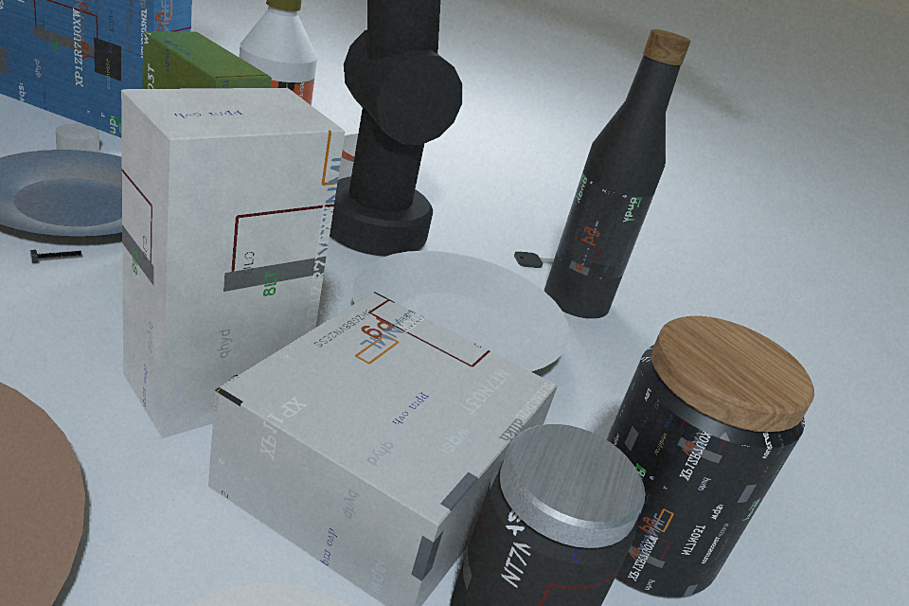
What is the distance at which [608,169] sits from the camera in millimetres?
588

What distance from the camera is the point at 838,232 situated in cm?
98.2

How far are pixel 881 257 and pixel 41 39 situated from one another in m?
0.961

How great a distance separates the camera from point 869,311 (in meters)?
0.795

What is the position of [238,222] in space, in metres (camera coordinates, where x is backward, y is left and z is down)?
(-0.387, 0.109, -0.040)

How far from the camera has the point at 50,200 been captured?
2.021 feet

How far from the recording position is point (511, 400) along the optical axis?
1.377ft

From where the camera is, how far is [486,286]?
25.12 inches

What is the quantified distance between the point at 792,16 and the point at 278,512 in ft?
10.765

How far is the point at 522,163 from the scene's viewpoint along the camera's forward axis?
3.088ft

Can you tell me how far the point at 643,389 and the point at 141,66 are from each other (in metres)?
0.568

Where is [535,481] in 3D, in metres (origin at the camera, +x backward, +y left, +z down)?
(-0.314, -0.033, 0.073)

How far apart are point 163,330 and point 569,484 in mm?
222

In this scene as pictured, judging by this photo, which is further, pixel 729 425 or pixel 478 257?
pixel 478 257

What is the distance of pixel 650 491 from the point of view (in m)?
0.383

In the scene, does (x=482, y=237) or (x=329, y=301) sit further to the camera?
(x=482, y=237)

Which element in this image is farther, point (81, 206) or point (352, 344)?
point (81, 206)
